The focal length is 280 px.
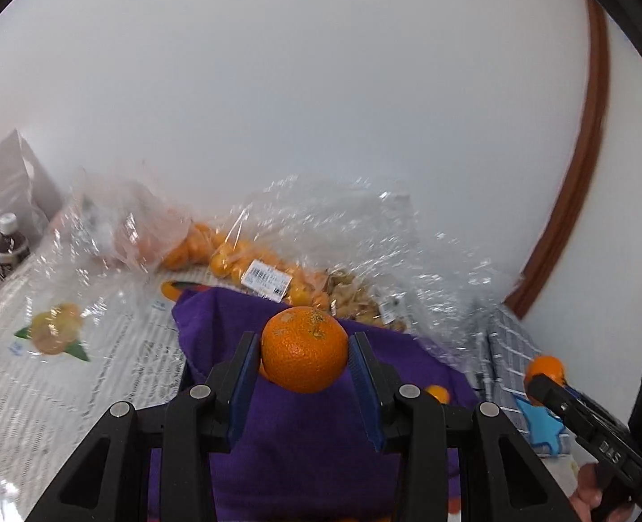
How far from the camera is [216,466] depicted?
14.3 cm

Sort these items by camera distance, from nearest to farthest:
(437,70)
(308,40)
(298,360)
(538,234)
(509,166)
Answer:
(298,360)
(308,40)
(437,70)
(509,166)
(538,234)

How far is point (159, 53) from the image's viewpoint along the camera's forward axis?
27.0cm

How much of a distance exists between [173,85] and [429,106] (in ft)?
1.33

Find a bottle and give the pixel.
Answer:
(10, 244)

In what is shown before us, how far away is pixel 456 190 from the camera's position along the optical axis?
0.47m

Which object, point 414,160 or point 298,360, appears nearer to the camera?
point 298,360

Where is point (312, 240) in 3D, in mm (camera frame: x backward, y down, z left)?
(-395, -29, 12)

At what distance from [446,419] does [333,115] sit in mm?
406

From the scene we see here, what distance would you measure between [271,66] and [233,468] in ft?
1.52

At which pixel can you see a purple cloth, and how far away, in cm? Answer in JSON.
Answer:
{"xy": [299, 447], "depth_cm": 18.6}

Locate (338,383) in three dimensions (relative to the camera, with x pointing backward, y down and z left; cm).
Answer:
(-26.9, 12.8, -2.0)

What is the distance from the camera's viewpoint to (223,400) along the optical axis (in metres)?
0.07

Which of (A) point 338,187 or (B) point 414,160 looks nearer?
(A) point 338,187

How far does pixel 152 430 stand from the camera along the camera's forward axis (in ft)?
0.19

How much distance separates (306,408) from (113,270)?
0.23 m

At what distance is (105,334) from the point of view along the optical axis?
19.0 cm

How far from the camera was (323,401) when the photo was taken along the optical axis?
0.24m

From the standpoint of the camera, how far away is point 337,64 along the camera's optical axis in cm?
33.5

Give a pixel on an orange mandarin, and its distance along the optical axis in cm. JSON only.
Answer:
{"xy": [304, 347], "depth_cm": 10.8}
